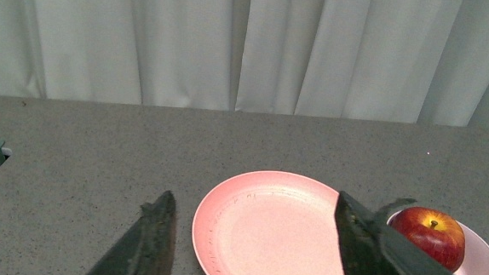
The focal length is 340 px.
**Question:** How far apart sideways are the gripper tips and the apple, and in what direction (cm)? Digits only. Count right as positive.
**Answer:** 22.9

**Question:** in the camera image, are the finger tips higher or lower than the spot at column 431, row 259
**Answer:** higher

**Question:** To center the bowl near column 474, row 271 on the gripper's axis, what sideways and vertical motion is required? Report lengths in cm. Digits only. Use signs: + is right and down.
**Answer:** (28.8, 26.3)

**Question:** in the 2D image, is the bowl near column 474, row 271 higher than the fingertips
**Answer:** no

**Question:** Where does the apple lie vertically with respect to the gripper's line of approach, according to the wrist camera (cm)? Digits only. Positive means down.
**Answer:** 20.9

